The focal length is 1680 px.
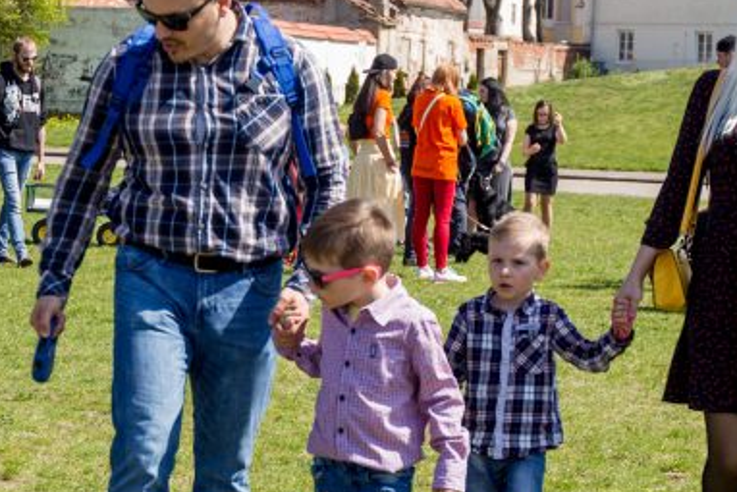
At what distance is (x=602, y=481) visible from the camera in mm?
7959

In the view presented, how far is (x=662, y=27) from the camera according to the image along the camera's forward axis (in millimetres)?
75657

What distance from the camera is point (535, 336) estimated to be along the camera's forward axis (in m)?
5.56

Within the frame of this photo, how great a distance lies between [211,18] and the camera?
15.6ft

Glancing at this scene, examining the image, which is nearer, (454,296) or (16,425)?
(16,425)

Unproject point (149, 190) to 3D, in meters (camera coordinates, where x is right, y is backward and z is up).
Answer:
(-0.63, -4.86, 0.16)

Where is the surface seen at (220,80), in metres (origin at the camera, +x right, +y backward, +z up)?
(-0.42, -4.84, 0.47)

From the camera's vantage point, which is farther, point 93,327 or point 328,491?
point 93,327

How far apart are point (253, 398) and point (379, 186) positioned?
35.2ft

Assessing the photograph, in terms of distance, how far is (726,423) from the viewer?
547cm

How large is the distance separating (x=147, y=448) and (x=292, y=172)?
0.93 m

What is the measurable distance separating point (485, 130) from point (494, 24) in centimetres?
5598

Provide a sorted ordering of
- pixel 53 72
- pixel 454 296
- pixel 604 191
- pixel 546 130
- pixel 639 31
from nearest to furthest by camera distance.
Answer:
pixel 454 296
pixel 546 130
pixel 604 191
pixel 53 72
pixel 639 31

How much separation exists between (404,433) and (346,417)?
17 cm

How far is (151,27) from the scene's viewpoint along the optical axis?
15.9 ft

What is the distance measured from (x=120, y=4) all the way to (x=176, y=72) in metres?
63.2

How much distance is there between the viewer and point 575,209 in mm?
25483

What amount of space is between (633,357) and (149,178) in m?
7.29

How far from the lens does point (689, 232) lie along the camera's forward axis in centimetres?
561

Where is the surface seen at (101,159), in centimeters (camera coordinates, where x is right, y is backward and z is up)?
(-79, -495, 25)

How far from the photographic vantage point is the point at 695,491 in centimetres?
783

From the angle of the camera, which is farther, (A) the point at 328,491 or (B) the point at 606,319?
(B) the point at 606,319

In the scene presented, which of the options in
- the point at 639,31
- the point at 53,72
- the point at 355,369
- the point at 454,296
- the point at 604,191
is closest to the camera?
the point at 355,369
